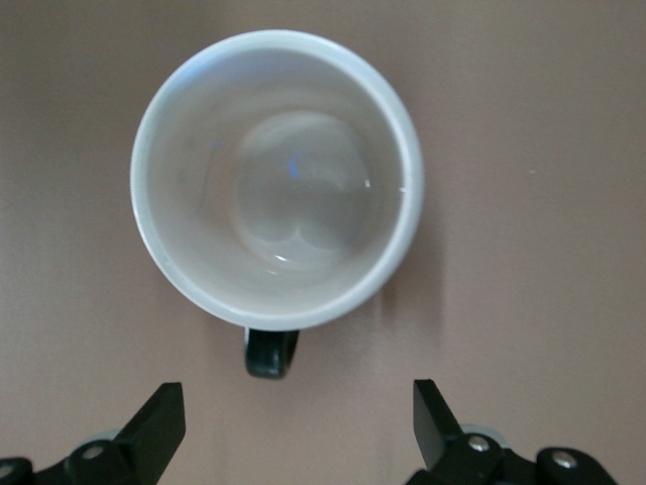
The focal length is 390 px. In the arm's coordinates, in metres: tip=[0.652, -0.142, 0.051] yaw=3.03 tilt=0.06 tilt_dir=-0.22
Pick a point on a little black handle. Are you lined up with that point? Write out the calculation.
Little black handle: at (271, 354)
Spot straight below the gripper: (310, 342)
Error right in the image: about -0.009 m
Error up in the image: about 0.019 m, ignoring height (the point only appears below the landing spot because of the viewpoint)
Image right, in the arm's axes = (cos(yaw), sin(yaw)) = (cos(3.03), sin(3.03)) = (-0.994, 0.111)
Image up, in the arm's axes = (-sin(yaw), cos(yaw)) = (-0.111, -0.994)
Move = error right * image right + error up * image up = -0.009 * (-0.994, 0.111) + 0.019 * (-0.111, -0.994) = (0.007, -0.020) m
Target = tip + move = (0.652, -0.142) + (0.007, -0.020) = (0.659, -0.162) m
Distance to move = sqrt(0.007^2 + (-0.020)^2) = 0.021 m
Lined up (within 0.02 m)? 0.021 >= 0.02, so no
